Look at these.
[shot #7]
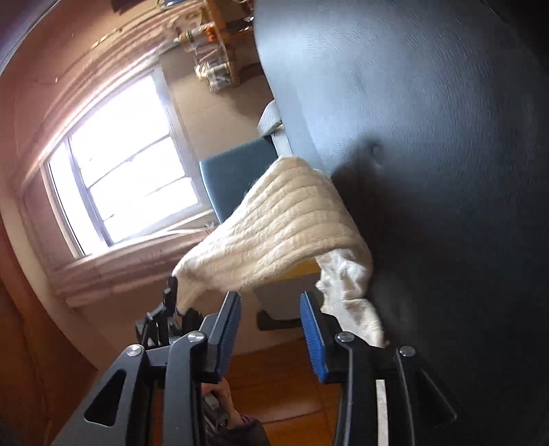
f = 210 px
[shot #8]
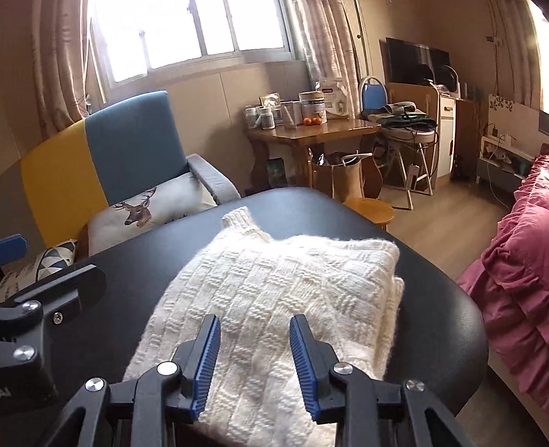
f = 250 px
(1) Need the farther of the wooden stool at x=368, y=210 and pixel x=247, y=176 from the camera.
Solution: Pixel x=247, y=176
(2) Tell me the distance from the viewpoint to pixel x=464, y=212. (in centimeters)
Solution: 131.7 cm
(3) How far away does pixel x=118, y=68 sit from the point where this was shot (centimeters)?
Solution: 94.0 cm
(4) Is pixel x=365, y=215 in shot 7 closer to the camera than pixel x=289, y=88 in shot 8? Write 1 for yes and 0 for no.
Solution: 1
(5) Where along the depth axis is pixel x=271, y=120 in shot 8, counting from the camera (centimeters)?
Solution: 115.2 cm
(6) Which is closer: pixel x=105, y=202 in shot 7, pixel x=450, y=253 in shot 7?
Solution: Pixel x=450, y=253 in shot 7
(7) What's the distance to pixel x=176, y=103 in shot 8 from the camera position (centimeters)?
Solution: 111.5 cm
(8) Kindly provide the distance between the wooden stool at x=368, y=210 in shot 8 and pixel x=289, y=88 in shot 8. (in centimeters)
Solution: 86.4 cm
